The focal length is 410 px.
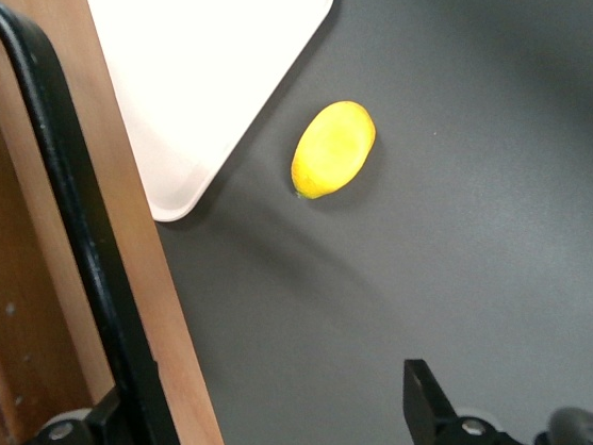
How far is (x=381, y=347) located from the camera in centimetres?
37.7

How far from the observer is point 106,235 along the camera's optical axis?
0.113 meters

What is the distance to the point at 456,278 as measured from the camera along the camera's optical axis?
1.178 ft

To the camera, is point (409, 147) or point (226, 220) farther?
point (226, 220)

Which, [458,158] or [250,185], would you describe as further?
[250,185]

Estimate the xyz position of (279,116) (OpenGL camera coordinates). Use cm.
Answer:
(-1.5, 9.3, -36.2)

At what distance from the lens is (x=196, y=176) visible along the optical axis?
37.5 cm

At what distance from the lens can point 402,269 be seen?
365 mm

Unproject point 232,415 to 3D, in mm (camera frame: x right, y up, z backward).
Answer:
(-64, -193, -407)

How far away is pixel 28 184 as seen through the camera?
13.8cm

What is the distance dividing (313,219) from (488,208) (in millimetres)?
151

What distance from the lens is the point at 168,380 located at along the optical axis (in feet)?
0.563

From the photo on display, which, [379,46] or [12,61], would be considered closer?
[12,61]

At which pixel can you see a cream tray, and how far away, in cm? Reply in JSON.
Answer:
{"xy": [204, 55], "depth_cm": 36.0}

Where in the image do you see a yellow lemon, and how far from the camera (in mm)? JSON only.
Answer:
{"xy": [334, 149], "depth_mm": 320}

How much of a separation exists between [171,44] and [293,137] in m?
0.135

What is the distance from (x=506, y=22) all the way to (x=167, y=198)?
325 millimetres

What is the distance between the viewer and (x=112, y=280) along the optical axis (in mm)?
110

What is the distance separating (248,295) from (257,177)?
0.365 feet
